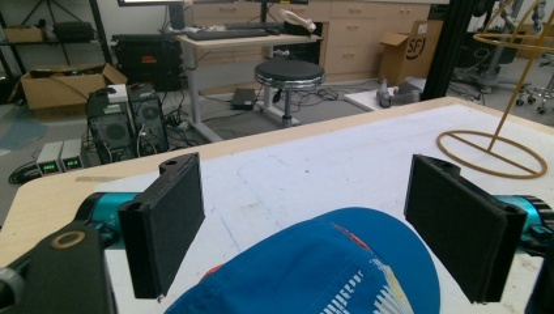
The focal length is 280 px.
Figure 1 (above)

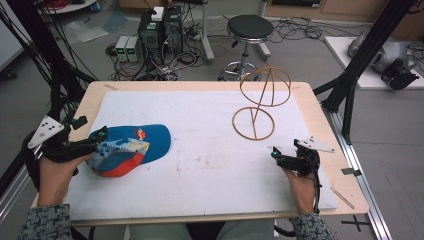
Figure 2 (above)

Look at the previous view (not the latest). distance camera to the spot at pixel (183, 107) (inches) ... 88
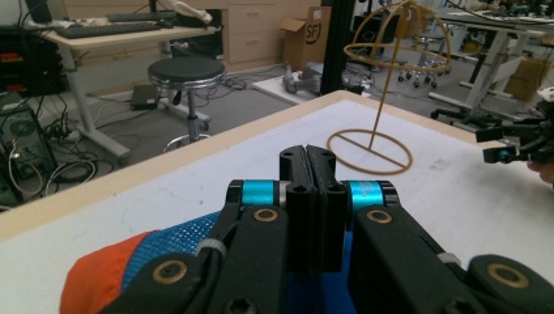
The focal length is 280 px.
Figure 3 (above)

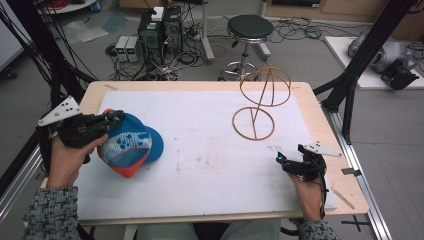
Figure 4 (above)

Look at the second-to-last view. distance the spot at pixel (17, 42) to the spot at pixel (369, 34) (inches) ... 138
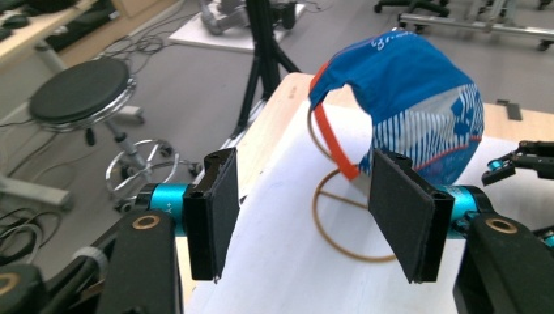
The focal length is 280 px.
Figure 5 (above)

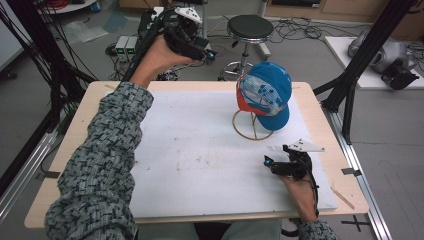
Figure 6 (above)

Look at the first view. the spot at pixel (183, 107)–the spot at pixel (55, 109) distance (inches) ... 37
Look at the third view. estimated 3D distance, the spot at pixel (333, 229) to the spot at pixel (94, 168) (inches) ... 66
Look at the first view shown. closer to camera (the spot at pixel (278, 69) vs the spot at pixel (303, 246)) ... spot at pixel (303, 246)
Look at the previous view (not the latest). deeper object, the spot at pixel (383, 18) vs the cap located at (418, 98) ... spot at pixel (383, 18)
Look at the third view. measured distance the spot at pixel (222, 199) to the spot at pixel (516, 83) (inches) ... 141
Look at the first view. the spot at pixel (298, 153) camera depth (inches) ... 18
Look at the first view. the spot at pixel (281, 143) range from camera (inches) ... 21
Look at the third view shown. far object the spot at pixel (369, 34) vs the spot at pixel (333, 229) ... spot at pixel (369, 34)
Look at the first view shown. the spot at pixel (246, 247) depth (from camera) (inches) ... 12
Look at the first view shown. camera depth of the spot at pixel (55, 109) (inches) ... 83
